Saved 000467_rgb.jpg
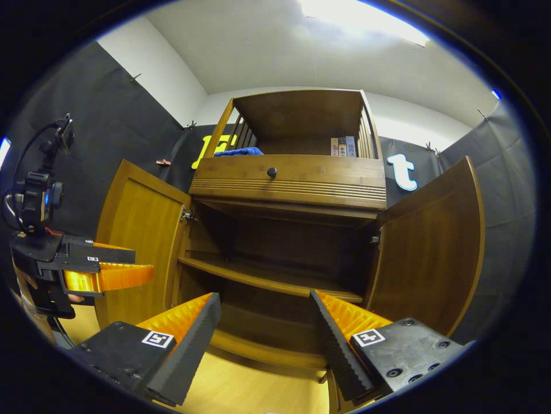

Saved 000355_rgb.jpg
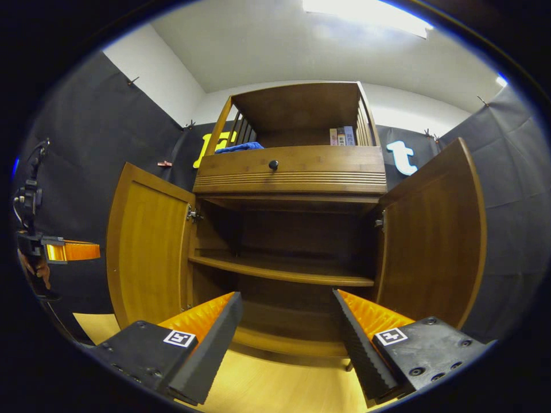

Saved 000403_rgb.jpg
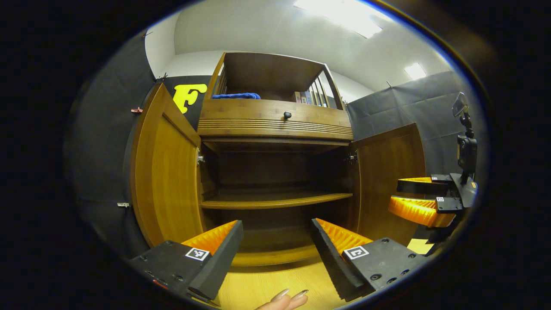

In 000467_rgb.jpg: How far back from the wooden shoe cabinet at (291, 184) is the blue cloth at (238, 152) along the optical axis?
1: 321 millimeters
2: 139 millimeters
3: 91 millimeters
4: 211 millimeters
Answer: 2
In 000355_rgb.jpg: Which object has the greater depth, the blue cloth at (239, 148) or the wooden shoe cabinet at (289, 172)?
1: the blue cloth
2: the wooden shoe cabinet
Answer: 1
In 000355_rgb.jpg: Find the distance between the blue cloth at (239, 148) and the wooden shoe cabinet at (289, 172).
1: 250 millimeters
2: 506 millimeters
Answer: 1
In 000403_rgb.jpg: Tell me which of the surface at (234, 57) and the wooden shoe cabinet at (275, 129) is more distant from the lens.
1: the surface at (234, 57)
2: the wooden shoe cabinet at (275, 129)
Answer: 1
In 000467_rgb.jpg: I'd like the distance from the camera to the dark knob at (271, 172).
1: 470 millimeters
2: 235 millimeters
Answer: 1
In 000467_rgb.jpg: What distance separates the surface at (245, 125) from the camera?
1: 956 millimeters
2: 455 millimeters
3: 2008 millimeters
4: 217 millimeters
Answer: 1
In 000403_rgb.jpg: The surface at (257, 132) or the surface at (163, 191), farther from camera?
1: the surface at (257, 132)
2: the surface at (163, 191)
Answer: 1
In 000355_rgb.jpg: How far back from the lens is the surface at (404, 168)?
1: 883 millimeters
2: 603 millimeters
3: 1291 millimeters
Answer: 1
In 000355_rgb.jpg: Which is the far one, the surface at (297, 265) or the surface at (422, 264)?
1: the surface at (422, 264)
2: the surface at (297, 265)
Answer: 2
